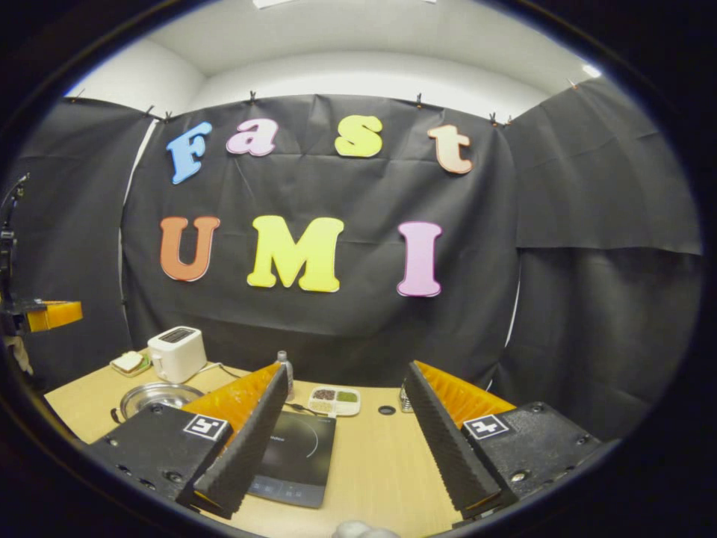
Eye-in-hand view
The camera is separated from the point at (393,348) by 87 cm.
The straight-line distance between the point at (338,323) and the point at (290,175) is 69 cm.
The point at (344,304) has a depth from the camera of 87 cm.
